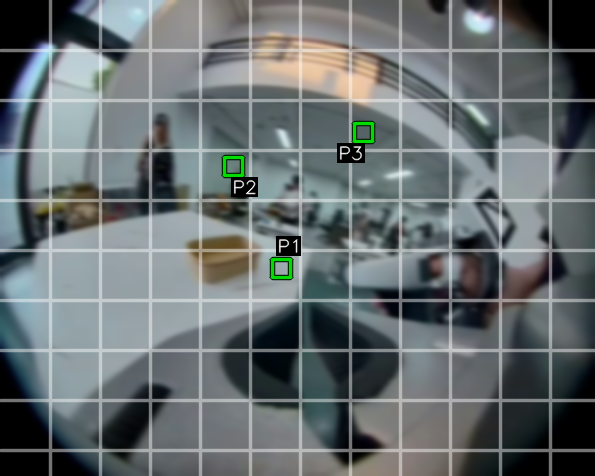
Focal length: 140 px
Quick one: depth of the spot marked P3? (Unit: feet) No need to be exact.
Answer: 8
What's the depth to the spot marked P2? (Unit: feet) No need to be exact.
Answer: 13
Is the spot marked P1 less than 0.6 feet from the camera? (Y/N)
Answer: N
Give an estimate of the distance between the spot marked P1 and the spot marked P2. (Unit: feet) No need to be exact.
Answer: 16
